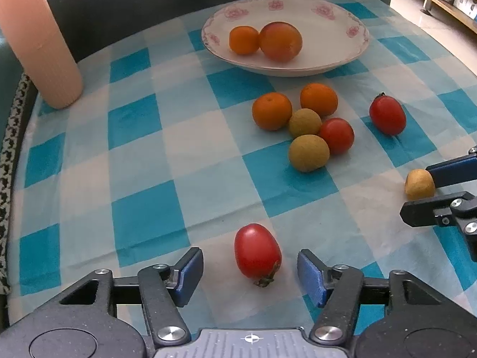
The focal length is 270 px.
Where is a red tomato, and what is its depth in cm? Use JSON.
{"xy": [257, 255], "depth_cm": 14.5}
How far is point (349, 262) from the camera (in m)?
0.165
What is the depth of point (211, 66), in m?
0.268
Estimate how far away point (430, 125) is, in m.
0.212
